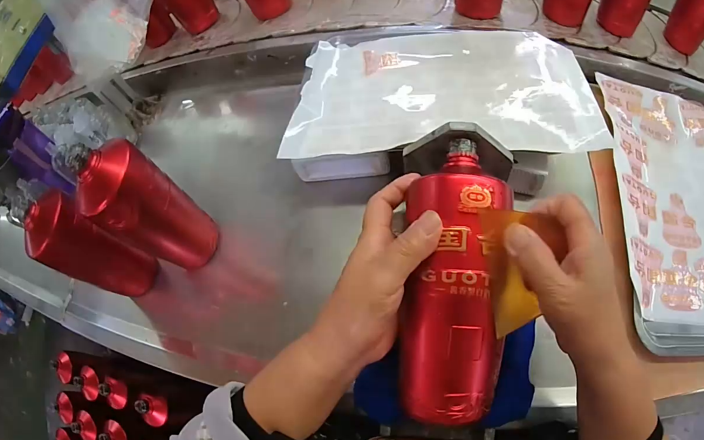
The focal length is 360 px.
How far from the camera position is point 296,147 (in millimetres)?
366

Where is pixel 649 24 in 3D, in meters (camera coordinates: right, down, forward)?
(0.526, -0.377, 0.415)

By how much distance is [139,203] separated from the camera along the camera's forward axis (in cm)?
29.0

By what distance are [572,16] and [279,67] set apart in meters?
0.48

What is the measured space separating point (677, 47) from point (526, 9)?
0.992 feet

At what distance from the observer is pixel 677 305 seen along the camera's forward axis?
27.4cm

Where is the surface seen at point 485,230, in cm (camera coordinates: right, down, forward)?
(8.8, 0.6, 22.8)

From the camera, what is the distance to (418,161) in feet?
1.05

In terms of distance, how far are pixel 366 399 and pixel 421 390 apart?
0.09 m

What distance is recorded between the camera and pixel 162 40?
24.12 inches

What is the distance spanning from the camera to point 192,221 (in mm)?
372

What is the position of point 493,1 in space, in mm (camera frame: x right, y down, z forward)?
(199, -329, 435)

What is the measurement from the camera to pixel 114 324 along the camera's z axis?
1.398 ft

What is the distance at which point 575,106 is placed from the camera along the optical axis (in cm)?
32.4

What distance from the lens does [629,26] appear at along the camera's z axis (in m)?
0.39

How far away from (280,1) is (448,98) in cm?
36.7

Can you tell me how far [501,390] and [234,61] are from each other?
0.57 metres

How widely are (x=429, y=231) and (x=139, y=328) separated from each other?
424 millimetres
